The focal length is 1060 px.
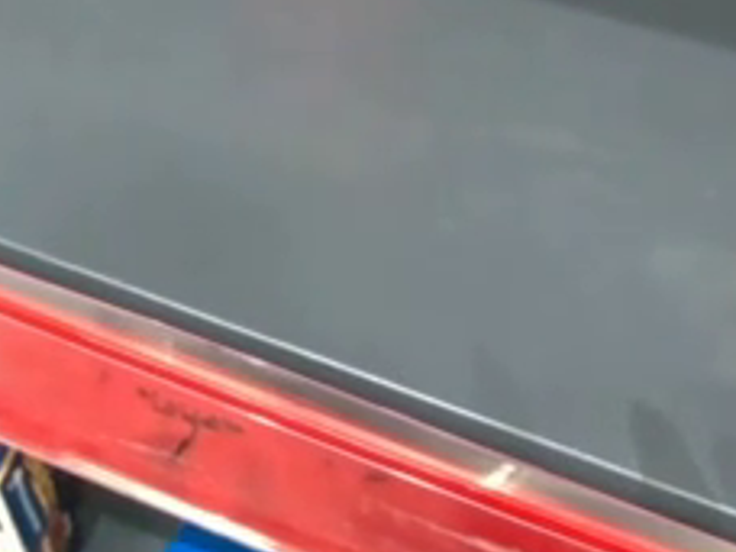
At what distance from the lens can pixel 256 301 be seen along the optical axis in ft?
0.801

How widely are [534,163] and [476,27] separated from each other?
0.052 metres

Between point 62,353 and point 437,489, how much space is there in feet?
0.296

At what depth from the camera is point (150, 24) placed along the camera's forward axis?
0.292 meters

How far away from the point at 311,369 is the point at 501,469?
0.151ft

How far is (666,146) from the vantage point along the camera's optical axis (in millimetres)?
285

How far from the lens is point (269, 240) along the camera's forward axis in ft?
0.835

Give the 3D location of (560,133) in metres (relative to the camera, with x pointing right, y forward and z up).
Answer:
(0.050, 0.284, 0.037)

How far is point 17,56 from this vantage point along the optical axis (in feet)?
0.911

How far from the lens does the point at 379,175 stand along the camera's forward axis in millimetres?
270

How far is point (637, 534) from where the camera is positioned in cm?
22.2

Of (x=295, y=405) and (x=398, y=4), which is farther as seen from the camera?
(x=398, y=4)

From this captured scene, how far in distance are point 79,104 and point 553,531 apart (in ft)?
0.514

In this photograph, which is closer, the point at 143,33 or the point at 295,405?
the point at 295,405

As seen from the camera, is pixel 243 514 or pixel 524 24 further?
pixel 524 24

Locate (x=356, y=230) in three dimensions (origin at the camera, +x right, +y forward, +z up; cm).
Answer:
(-0.4, 25.9, 1.1)

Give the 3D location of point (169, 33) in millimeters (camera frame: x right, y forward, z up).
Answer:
(-56, 290, 67)

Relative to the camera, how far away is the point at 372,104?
0.931 feet

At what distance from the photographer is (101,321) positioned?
23.7cm

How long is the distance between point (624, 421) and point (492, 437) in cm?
2.9

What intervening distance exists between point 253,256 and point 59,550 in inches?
14.11
